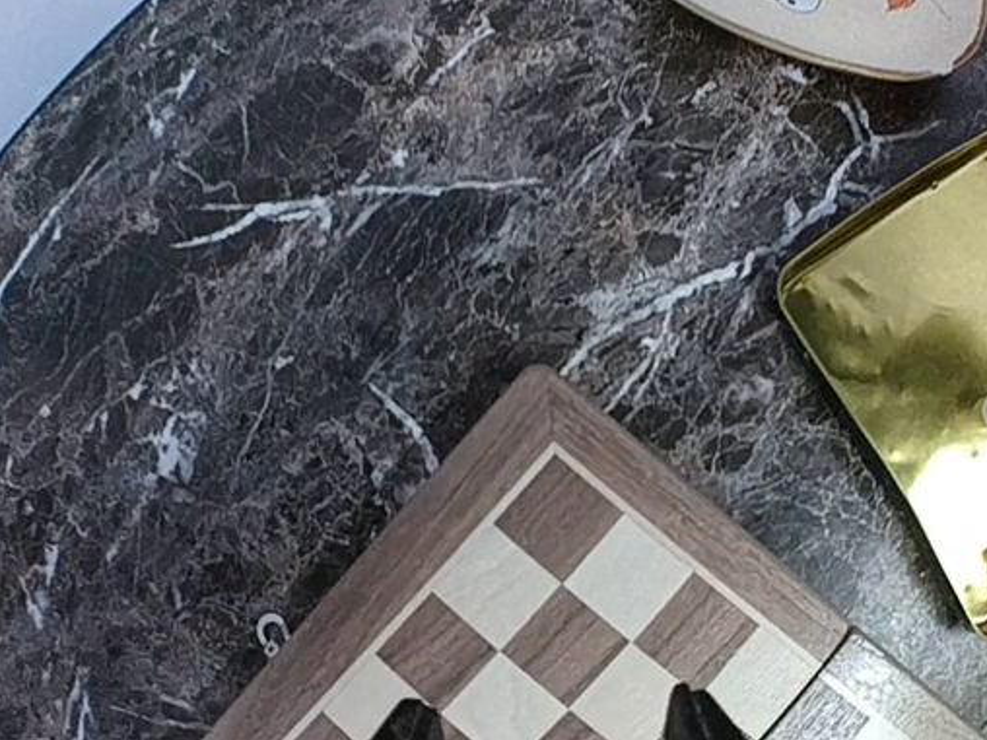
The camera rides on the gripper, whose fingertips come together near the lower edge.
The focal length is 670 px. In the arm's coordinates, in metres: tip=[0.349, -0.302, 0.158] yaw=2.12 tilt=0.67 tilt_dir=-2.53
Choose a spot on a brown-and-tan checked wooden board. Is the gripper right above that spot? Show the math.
Brown-and-tan checked wooden board: at (552, 583)
Spot straight below the gripper: (571, 627)
Offset right in the picture ≈ -0.006 m
Offset up in the picture ≈ 0.015 m
Picture right, in the arm's axes = (cos(yaw), sin(yaw)) = (cos(2.12), sin(2.12)) = (-0.522, 0.853)
Picture up, in the arm's axes = (-sin(yaw), cos(yaw)) = (-0.853, -0.522)
Move = offset right × picture right + offset up × picture up = -0.006 × (-0.522, 0.853) + 0.015 × (-0.853, -0.522) = (-0.010, -0.013) m
New position = tip + move = (0.349, -0.302) + (-0.010, -0.013) = (0.339, -0.315) m
Length of the move = √((-0.010)² + (-0.013)²) = 0.016 m
Lined up (within 0.02 m)? 0.016 < 0.02, so yes
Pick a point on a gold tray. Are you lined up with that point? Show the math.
Gold tray: at (908, 305)
Spot straight below the gripper: (571, 627)
Offset right in the picture ≈ 0.141 m
Offset up in the picture ≈ 0.113 m
Picture right, in the arm's axes = (cos(yaw), sin(yaw)) = (cos(2.12), sin(2.12)) = (-0.522, 0.853)
Picture up, in the arm's axes = (-sin(yaw), cos(yaw)) = (-0.853, -0.522)
Move = offset right × picture right + offset up × picture up = 0.141 × (-0.522, 0.853) + 0.113 × (-0.853, -0.522) = (-0.170, 0.061) m
New position = tip + move = (0.349, -0.302) + (-0.170, 0.061) = (0.179, -0.241) m
Length of the move = √((-0.170)² + 0.061²) = 0.181 m
Lined up (within 0.02 m)? 0.181 ≥ 0.02, so no
